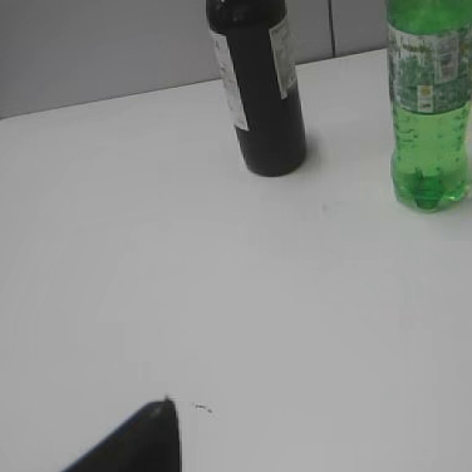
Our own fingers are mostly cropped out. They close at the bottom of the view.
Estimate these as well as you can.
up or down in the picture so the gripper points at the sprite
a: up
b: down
a
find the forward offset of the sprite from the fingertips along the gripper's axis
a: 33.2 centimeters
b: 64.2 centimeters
a
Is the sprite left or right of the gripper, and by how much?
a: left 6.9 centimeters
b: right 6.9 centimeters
b
